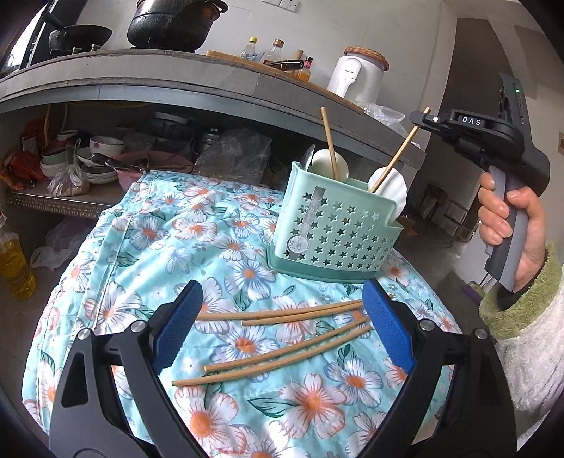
> Find the floral cloth. Give the pixel, then the depth in cm.
[148, 254], 23.2 cm
> Distance from camera: which is greater, the spot at [459, 195] or the spot at [281, 213]?
the spot at [459, 195]
> Which is farther out, the spot at [235, 381] or the spot at [370, 143]?
the spot at [370, 143]
> Say the depth of the mint green utensil basket at [335, 233]. Report lengths in cm.
26.9 cm
